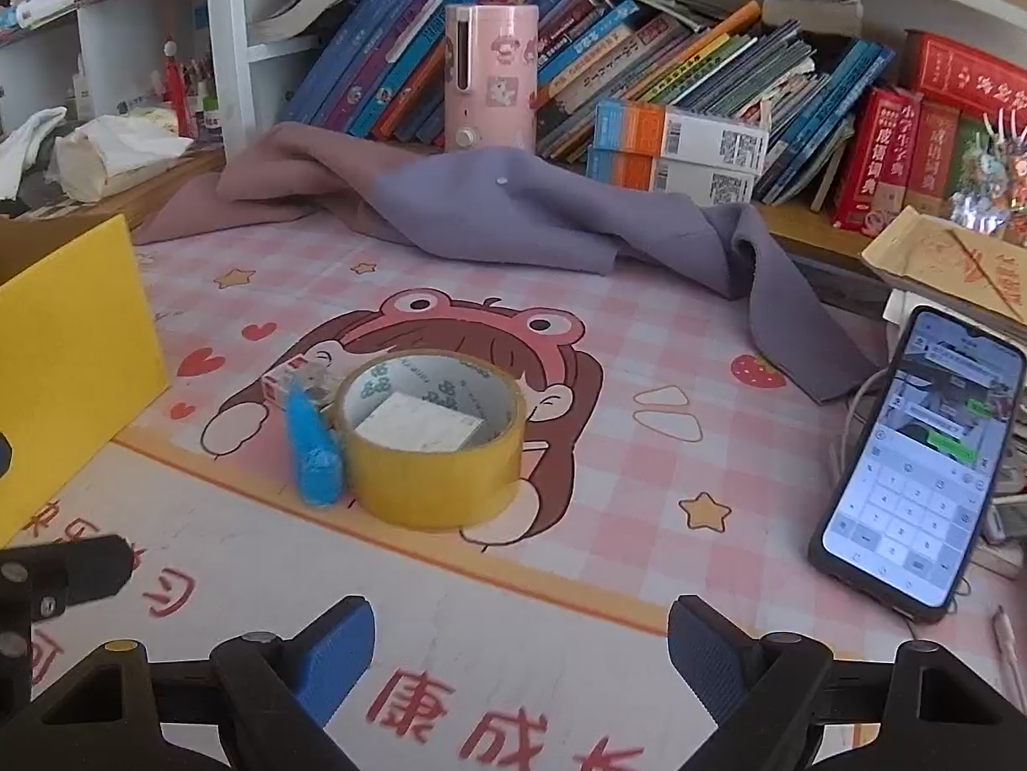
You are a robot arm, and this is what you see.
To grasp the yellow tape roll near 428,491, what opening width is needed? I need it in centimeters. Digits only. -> 7.8
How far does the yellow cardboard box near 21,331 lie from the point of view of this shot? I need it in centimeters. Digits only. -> 23.5
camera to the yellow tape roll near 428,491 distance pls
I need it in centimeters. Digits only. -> 26.1
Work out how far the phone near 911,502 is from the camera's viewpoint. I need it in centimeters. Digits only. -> 25.2
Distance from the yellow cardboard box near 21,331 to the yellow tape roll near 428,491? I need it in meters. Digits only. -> 0.223
